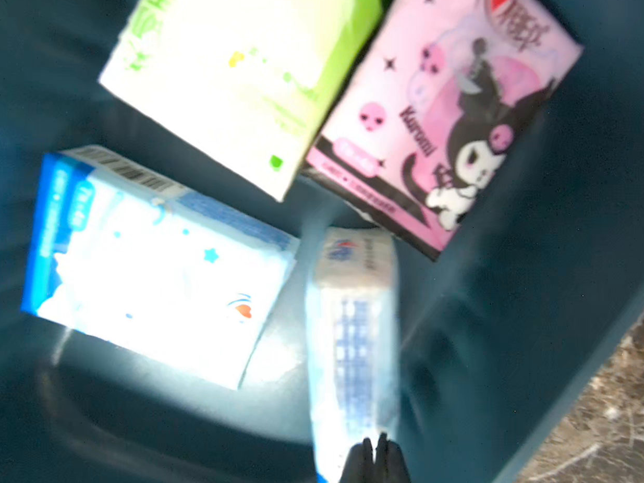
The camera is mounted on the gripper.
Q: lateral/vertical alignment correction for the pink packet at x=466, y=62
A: right by 25mm and up by 89mm
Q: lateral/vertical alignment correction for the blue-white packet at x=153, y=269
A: left by 67mm and up by 36mm
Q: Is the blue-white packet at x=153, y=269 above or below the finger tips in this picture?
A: above
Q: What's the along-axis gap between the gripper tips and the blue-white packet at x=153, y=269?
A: 31mm
